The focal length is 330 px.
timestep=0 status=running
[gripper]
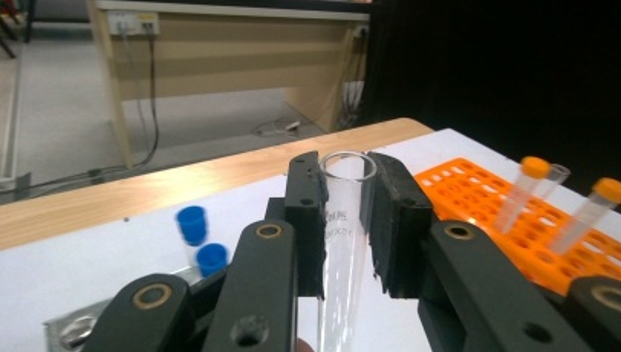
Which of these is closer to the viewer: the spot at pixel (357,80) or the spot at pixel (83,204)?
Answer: the spot at pixel (83,204)
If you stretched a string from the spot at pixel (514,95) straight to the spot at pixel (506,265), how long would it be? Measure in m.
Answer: 1.29 m
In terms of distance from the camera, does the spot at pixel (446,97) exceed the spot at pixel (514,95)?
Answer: yes
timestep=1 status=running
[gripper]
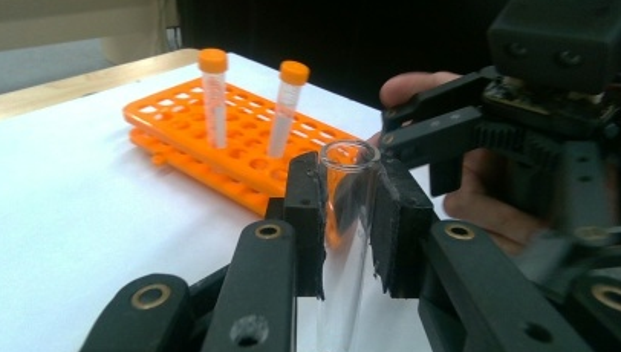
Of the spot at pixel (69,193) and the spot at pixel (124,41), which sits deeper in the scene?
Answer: the spot at pixel (124,41)
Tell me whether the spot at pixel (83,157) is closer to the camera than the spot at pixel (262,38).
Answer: yes
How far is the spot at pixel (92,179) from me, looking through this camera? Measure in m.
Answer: 0.30 m
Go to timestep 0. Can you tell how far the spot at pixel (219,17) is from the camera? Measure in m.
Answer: 1.42 m
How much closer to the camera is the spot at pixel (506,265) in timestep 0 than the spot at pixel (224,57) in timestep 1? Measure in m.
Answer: 0.18 m
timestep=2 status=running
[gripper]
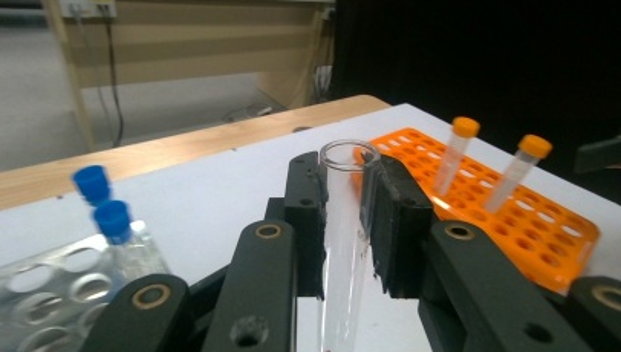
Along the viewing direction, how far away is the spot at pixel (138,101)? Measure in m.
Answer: 2.00 m
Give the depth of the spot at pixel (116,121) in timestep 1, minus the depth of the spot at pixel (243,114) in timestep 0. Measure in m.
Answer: -1.82 m
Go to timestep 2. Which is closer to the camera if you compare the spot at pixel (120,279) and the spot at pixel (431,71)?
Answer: the spot at pixel (120,279)
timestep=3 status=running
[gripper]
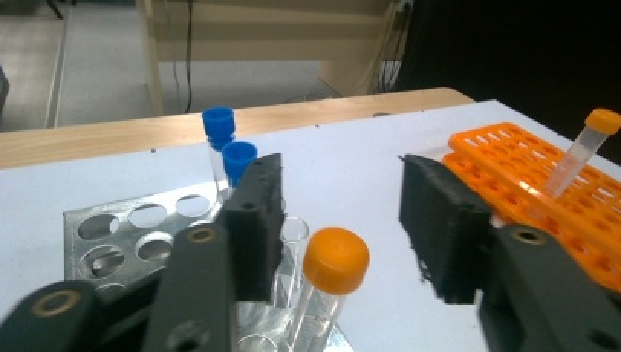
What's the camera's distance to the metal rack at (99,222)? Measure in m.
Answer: 0.17 m
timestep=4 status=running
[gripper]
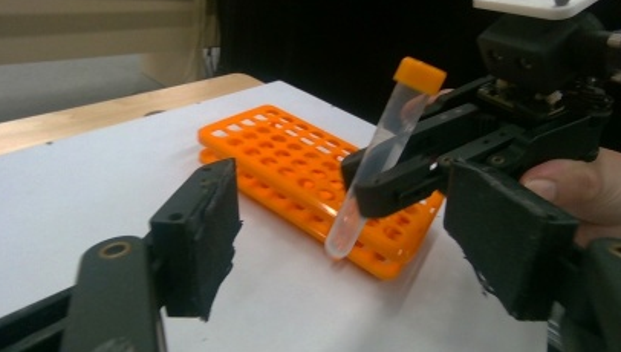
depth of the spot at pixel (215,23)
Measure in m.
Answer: 1.75 m
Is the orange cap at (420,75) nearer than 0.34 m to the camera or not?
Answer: yes
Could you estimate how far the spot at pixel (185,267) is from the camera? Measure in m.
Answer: 0.07 m
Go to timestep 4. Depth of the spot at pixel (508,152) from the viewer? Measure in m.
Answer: 0.16 m
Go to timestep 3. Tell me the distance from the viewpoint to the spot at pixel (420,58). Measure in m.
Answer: 1.44 m
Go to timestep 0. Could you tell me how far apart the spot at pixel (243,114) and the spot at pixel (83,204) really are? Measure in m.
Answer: 1.88 m
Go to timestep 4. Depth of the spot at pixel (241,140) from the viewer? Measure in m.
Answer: 0.35 m
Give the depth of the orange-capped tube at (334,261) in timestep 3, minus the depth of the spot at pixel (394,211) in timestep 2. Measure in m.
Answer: 0.02 m
